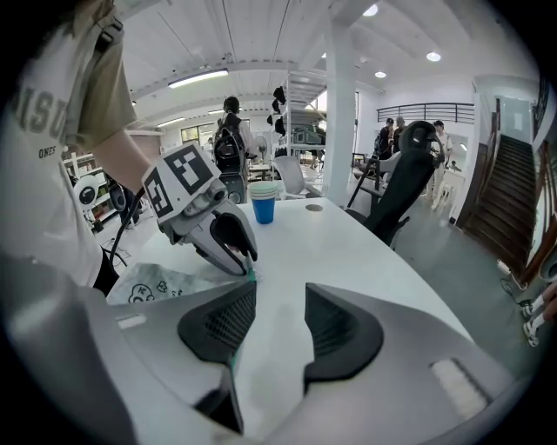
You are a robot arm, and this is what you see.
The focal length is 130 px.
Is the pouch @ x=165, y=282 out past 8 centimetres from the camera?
yes
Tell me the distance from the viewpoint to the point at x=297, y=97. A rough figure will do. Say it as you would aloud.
one hundred fifty-three centimetres
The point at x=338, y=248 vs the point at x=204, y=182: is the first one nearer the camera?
no
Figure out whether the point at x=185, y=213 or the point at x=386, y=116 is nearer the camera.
the point at x=185, y=213
